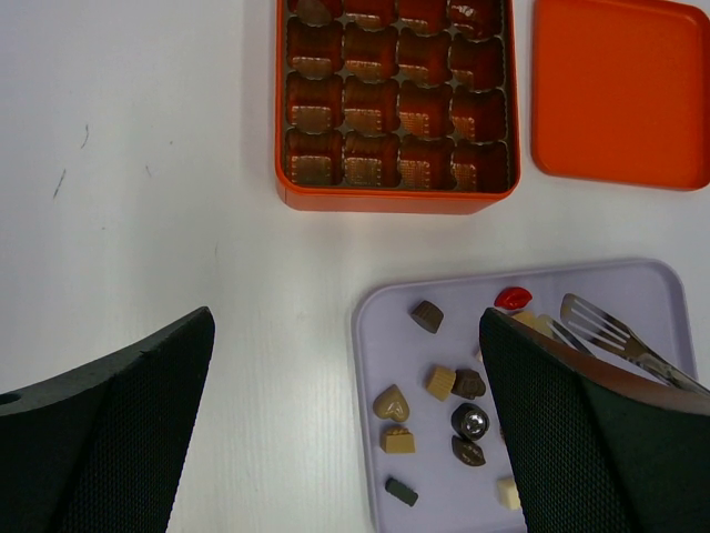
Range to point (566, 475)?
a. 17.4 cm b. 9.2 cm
b. 9.2 cm
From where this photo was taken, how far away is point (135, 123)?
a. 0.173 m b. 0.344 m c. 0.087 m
b. 0.344 m
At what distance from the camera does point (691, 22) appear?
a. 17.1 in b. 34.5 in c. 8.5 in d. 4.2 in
a. 17.1 in
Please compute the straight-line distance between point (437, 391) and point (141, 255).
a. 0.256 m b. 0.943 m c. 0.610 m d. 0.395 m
a. 0.256 m
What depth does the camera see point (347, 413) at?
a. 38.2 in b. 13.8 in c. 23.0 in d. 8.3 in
b. 13.8 in
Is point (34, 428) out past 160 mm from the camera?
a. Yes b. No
b. No
